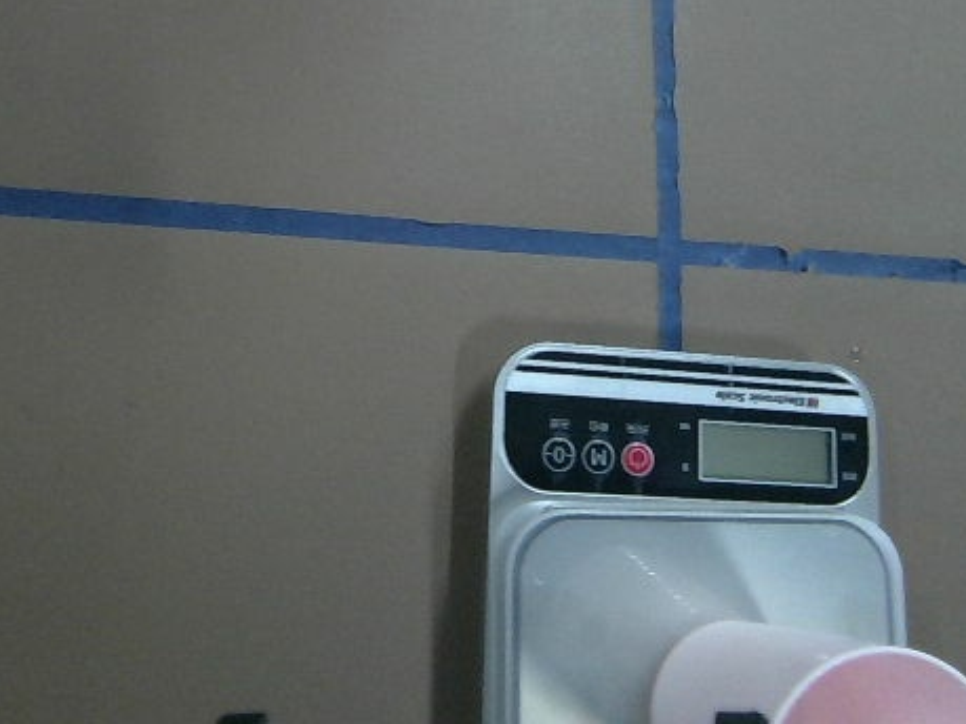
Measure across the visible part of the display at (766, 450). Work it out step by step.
Real size ≈ 2.1 cm
Edges: (765, 481), (768, 424)
Apparent size = √((768 - 765)² + (481 - 424)²) = 57 px
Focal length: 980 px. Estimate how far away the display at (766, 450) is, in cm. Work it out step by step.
Depth = focal length · real size / apparent size = 980 · 2.1 / 57 = 36.1 cm
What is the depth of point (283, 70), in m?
0.37
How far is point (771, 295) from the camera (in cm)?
39.4
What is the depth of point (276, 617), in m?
0.34
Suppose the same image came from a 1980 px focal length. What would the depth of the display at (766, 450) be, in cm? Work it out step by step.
Depth = focal length · real size / apparent size = 1980 · 2.1 / 57 = 72.9 cm
